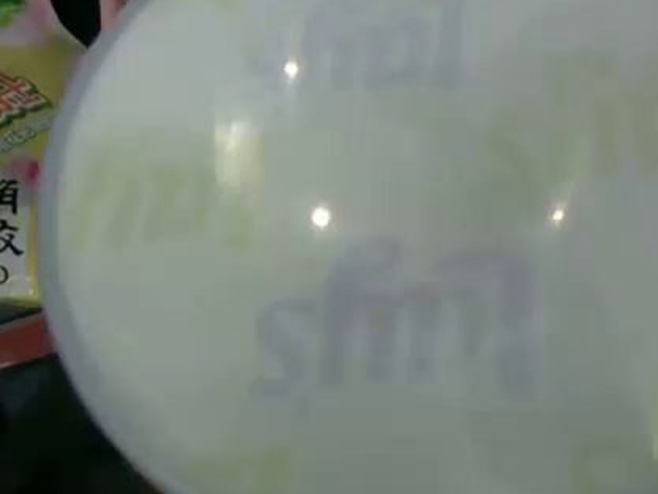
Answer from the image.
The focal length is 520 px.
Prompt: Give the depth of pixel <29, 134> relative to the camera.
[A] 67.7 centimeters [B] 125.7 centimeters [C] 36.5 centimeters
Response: C

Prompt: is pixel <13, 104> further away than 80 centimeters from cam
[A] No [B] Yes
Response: A

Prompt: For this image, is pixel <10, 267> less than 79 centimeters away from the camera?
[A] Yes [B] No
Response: A

